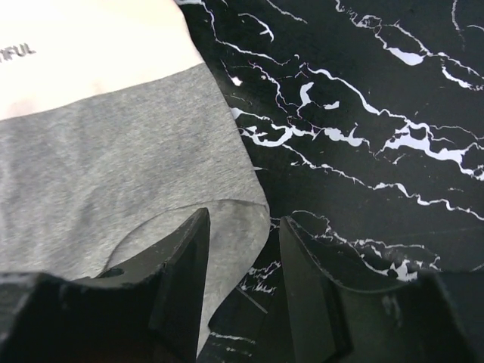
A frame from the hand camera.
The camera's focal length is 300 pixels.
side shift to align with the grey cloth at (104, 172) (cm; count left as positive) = 9.1
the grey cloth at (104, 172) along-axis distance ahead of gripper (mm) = 51
